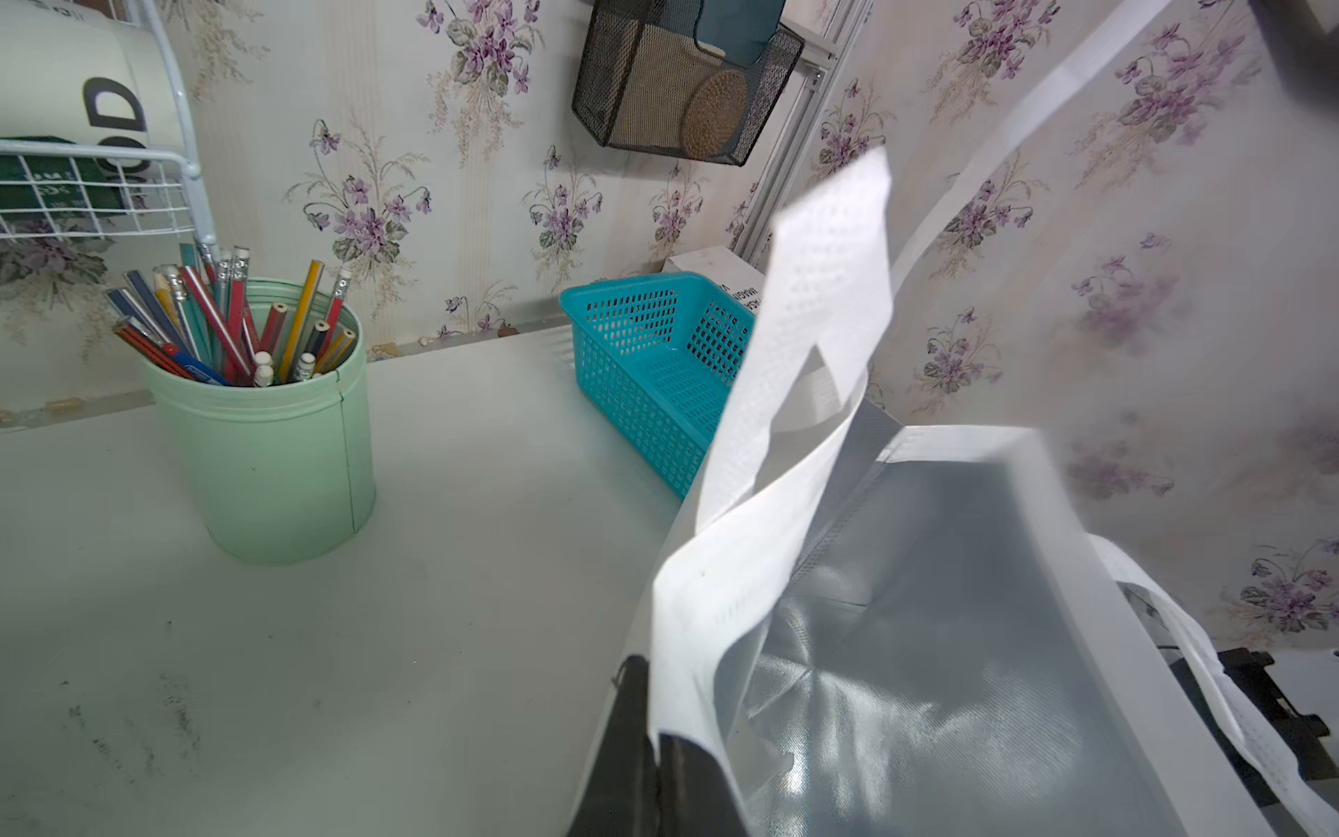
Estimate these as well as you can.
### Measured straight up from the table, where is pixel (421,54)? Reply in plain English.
It's 25.7 cm up.

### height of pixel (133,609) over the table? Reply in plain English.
It's 0.0 cm up.

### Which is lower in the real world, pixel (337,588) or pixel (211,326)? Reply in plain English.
Pixel (337,588) is lower.

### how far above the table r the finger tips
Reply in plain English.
The tips are 27.3 cm up.

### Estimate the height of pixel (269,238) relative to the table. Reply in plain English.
It's 10.4 cm up.

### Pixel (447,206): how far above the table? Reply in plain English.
Its height is 13.0 cm.

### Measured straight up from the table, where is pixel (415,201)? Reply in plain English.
Its height is 13.5 cm.

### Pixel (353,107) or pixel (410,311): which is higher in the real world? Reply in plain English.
Pixel (353,107) is higher.

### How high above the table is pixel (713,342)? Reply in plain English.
Its height is 4.3 cm.

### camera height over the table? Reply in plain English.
The camera is at 36.8 cm.

